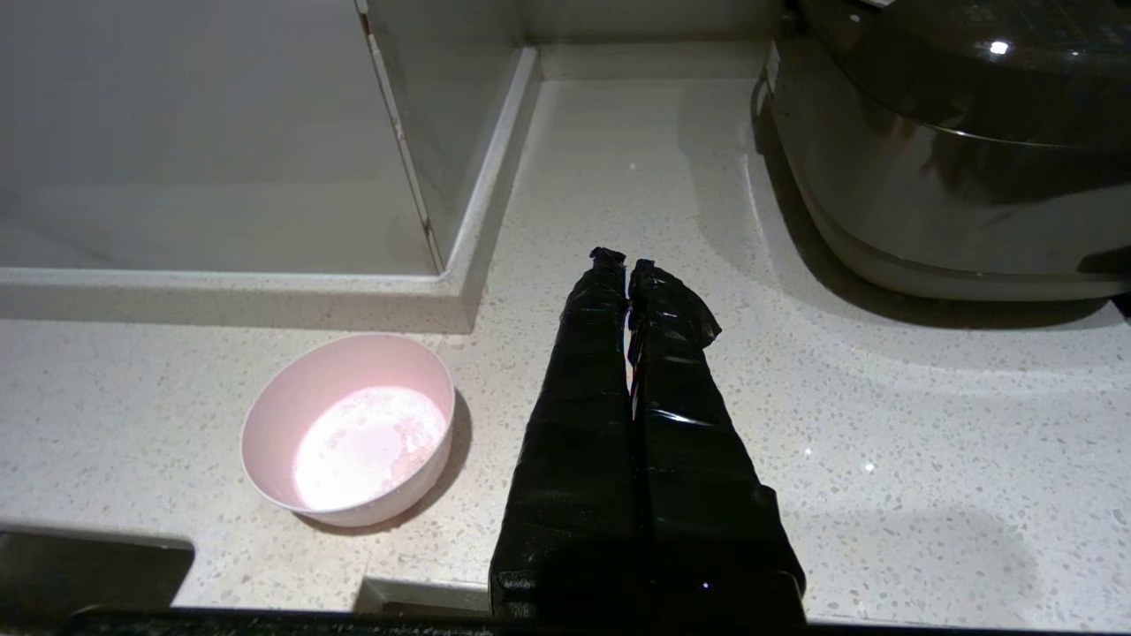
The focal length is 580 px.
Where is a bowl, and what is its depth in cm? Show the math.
Location: (347, 425)
Opposite edges: (337, 525), (356, 336)
Apparent size = √((356 − 337)² + (525 − 336)²) = 190 px
Actual size ≈ 11.9 cm
Distance from the camera = focal length × actual size / apparent size = 580 × 11.9 / 190 = 36.3 cm
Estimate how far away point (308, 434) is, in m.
0.363
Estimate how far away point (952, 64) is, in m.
0.285
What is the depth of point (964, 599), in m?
0.293
